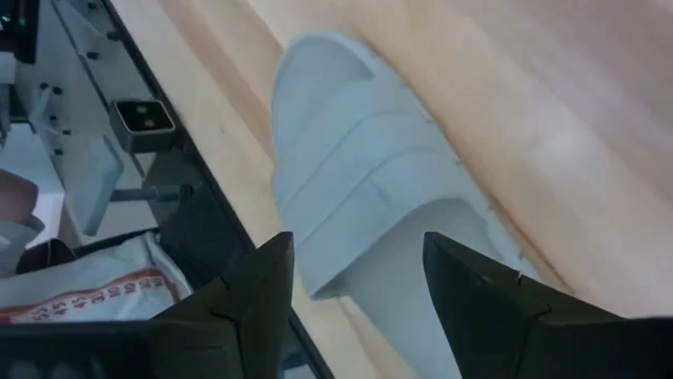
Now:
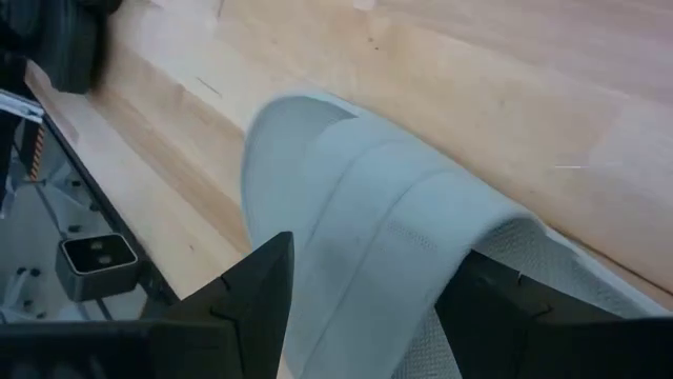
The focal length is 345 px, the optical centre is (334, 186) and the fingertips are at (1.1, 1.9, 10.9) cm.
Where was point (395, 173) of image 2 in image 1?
[385, 139]
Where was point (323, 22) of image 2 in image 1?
out of view
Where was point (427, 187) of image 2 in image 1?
[405, 160]
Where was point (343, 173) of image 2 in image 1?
[350, 130]
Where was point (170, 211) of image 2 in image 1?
[205, 93]
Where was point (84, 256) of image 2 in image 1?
[133, 118]
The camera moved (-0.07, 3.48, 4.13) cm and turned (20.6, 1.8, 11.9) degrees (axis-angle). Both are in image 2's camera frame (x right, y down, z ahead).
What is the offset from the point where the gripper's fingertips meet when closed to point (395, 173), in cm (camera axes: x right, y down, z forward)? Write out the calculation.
Match in image 1: (385, 139)
Lens distortion: small
Corrected for the turn = (385, 139) rotated by (-20.6, -1.8, -11.9) degrees = (377, 255)
Parallax in y = 255 - 173 = 82 px
Pixels from centre = 255 - 186 = 69 px
Depth = (focal length × move down - pixels from centre × move ahead) / parallax = (345 × 3.48 - 69 × 4.13) / 82 = (1200.6 - 284.97) / 82 = 915.63 / 82 = 11.2 cm
Right of the camera = (x - centre x) × depth / focal length = (395 - 334) × 11.2 / 345 = 2.0 cm
Down from the camera = (y - centre y) × depth / focal length = (173 - 186) × 11.2 / 345 = -0.4 cm
From the fingertips = (right, down, depth) - fingertips = (2.0, -0.4, 11.2) - (1.1, 1.9, 10.9) = (0.9, -2.3, 0.3) cm
Is that point where the fingertips would close? no
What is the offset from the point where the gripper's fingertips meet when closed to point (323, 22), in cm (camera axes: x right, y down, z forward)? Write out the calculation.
Match in image 1: out of view, so can't triangulate
Depth by eye ≈ 18.7 cm
Right of the camera = (x - centre x) × depth / focal length = (323 - 334) × 18.7 / 345 = -0.6 cm
Down from the camera = (y - centre y) × depth / focal length = (22 - 186) × 18.7 / 345 = -8.9 cm
From the fingertips = (right, down, depth) - fingertips = (-0.6, -8.9, 18.7) - (1.1, 1.9, 10.9) = (-1.7, -10.8, 7.8) cm
Is that point where the fingertips would close? no
